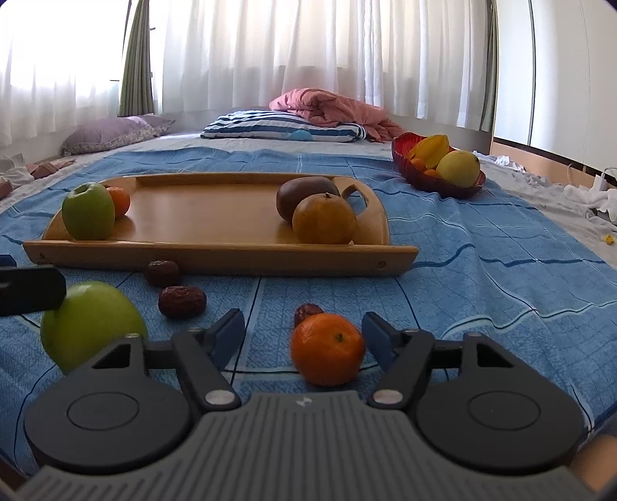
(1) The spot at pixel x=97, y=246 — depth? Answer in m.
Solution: approx. 0.195 m
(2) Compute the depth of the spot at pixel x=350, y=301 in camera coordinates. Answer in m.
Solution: approx. 0.196 m
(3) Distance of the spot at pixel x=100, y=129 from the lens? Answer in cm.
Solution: approx. 104.8 cm
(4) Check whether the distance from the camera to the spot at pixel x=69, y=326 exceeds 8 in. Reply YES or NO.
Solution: NO
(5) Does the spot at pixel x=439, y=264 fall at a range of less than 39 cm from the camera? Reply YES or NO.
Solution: YES
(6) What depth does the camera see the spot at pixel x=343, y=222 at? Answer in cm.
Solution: approx. 22.3 cm
